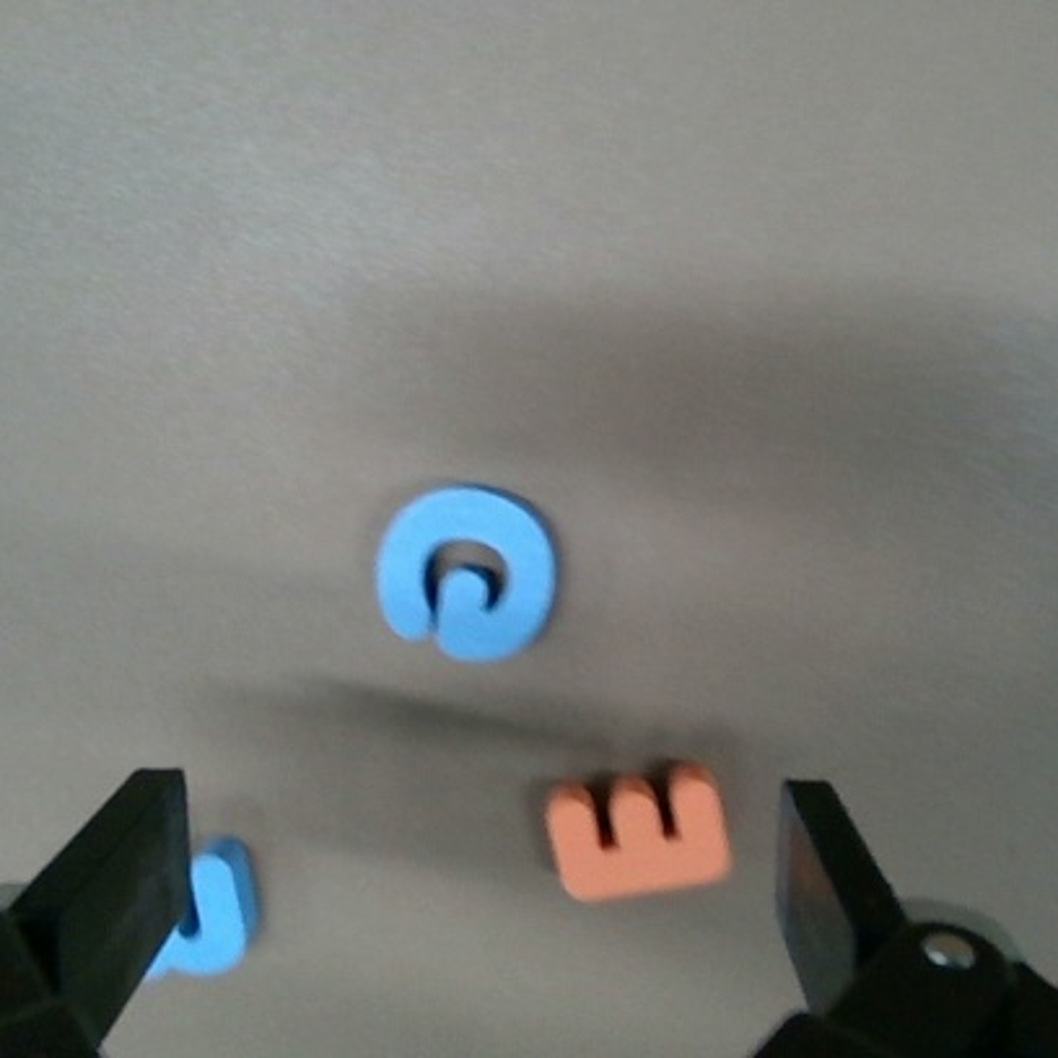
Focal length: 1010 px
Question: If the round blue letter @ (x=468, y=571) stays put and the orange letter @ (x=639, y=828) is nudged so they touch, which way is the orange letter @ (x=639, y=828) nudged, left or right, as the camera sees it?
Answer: left

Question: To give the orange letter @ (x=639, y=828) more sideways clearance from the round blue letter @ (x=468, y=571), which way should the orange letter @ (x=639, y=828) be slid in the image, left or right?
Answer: right

